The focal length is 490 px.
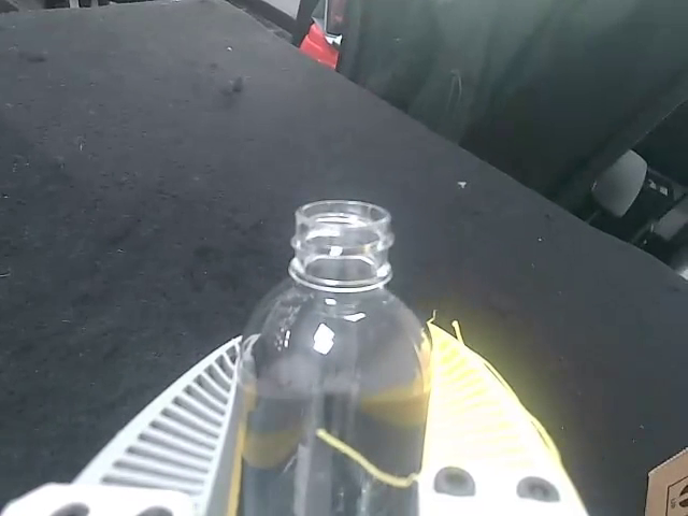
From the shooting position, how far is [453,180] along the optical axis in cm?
39.7

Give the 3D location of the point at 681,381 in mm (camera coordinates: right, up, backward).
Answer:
(218, -81, -305)

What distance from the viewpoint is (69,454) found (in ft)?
0.616

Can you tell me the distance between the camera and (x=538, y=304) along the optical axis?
31.8cm

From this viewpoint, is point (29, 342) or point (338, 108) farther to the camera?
point (338, 108)

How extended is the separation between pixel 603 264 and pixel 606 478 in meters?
0.180

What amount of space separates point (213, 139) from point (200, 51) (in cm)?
13.1

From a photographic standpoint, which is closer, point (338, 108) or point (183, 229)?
point (183, 229)

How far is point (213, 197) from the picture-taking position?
309 millimetres

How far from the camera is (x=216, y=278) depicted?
26.4 cm

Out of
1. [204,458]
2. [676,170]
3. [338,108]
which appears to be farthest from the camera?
[676,170]

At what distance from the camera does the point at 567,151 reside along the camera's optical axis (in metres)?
0.623

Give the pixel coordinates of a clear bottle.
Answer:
(328, 397)

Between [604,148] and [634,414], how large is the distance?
43.6cm

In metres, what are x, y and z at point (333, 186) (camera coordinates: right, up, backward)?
(0.002, 0.047, -0.349)

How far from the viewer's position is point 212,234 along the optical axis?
286 mm

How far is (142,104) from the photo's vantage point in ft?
1.167

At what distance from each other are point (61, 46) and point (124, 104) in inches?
3.35
